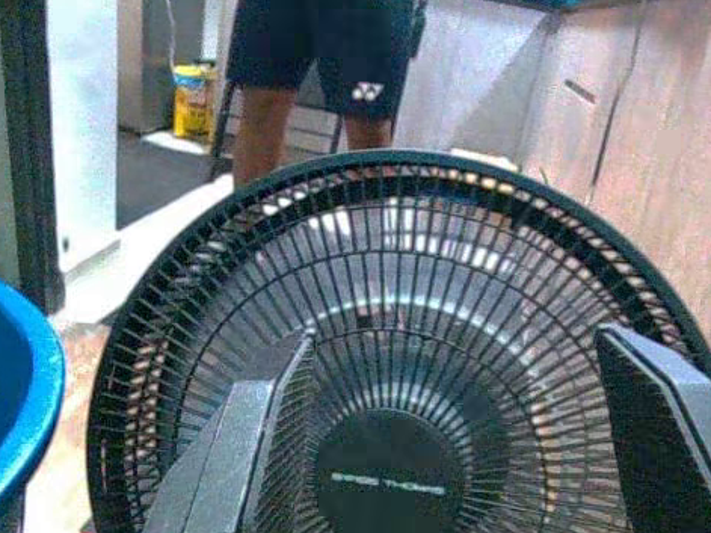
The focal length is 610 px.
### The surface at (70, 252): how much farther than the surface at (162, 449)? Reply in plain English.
The range offset of the surface at (70, 252) beyond the surface at (162, 449) is 89.6 cm.

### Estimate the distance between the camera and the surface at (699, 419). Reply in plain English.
Looking through the camera, the surface at (699, 419) is about 7.7 cm away.

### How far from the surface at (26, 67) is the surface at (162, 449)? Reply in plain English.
The estimated distance from the surface at (26, 67) to the surface at (162, 449) is 92.2 cm.

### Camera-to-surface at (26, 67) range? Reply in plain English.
As far as I can tell, the surface at (26, 67) is 104.0 cm from the camera.

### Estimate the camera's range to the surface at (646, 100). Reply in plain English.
As far as I can tell, the surface at (646, 100) is 86.0 cm from the camera.

